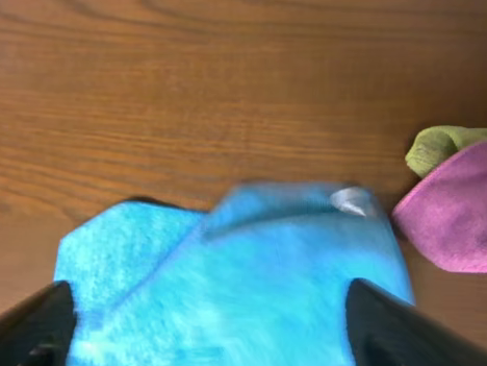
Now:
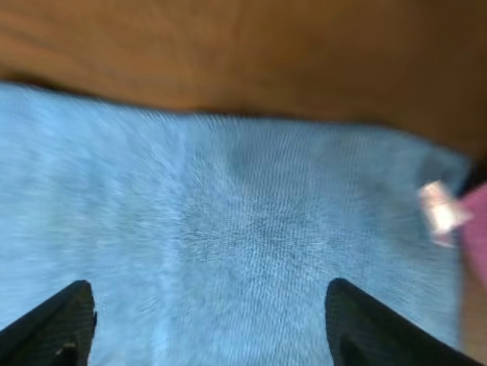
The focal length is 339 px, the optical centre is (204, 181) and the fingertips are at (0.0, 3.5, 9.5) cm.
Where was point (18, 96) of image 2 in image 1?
[144, 208]
